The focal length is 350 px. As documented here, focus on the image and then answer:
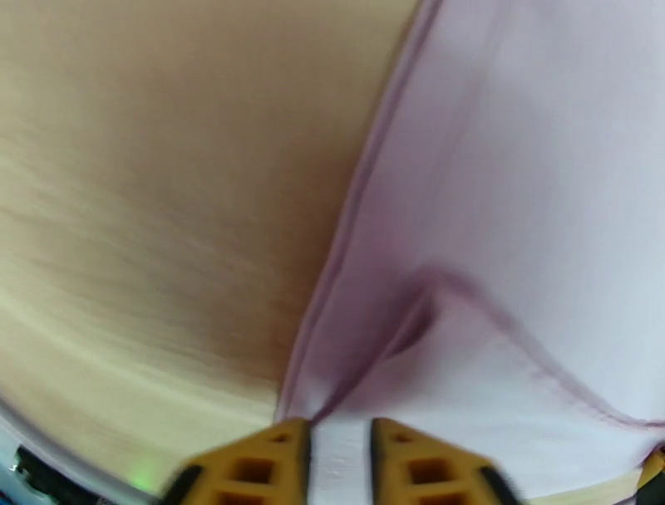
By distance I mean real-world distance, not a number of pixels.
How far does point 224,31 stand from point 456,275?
0.087 meters

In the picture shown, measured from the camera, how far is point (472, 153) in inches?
3.13

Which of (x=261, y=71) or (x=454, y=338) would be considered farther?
(x=454, y=338)

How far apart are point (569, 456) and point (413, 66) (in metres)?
0.208

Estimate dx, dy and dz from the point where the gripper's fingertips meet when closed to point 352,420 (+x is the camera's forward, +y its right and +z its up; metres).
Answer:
(0.019, 0.003, -0.006)

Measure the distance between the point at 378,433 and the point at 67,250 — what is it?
0.343 ft

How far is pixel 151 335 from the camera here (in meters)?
0.094

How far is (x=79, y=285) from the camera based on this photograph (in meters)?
0.087

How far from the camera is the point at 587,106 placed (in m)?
0.074

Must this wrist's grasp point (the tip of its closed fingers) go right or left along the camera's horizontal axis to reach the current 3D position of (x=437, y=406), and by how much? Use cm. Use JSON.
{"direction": "right", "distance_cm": 3.2}

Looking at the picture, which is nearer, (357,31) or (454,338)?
(357,31)

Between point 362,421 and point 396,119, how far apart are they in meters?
0.094

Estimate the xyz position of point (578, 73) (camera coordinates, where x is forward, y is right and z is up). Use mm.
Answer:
(71, 71, 55)

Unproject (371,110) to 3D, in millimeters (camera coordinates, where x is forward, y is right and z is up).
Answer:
(75, 8, 34)

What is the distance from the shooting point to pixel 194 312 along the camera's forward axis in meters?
0.092

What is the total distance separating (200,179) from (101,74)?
0.045 meters

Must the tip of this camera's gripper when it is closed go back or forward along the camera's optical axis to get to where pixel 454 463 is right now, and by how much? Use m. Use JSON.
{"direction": "back", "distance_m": 0.026}

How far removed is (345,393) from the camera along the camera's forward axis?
0.104m

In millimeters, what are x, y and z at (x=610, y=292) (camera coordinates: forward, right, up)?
(98, 102, -12)

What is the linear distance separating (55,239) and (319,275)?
0.085 metres

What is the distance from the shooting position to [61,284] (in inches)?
3.40

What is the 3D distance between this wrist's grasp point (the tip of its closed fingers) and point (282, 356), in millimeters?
28

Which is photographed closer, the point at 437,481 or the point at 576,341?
the point at 437,481

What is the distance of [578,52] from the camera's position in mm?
68

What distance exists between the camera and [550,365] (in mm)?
107
